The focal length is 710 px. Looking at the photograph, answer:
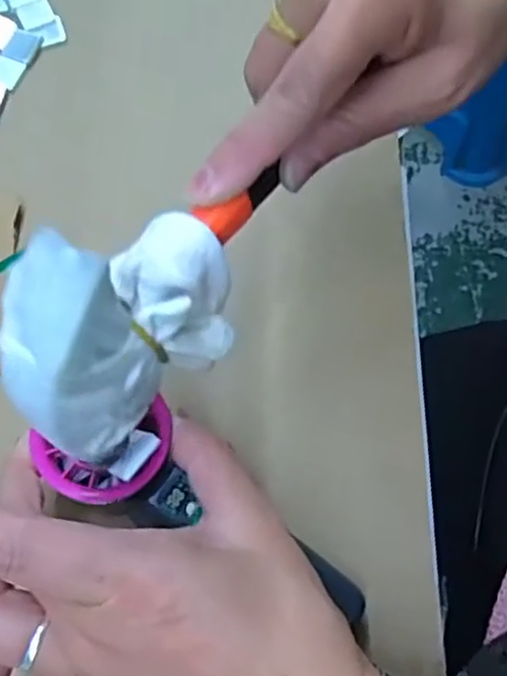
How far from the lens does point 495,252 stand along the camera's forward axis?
1186mm

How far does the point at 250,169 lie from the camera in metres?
0.24

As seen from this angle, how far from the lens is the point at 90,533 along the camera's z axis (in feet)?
0.77

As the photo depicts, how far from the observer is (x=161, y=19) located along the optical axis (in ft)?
1.60

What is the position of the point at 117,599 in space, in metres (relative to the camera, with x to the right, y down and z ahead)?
(-0.043, 0.082, 0.225)

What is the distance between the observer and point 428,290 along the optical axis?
116.0 cm

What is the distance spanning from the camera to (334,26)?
8.95 inches

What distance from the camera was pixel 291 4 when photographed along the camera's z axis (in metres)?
0.24

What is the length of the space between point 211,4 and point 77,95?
0.394 ft

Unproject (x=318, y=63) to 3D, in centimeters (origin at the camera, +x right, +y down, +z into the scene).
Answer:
(2.1, -9.1, 23.1)

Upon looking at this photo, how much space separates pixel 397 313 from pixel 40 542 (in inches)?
9.28

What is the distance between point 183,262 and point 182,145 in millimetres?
344

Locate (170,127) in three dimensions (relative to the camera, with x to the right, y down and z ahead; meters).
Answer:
(-0.064, -0.164, 0.544)

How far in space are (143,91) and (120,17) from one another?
0.183 ft

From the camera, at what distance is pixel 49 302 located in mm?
199

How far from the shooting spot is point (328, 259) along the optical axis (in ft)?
1.27
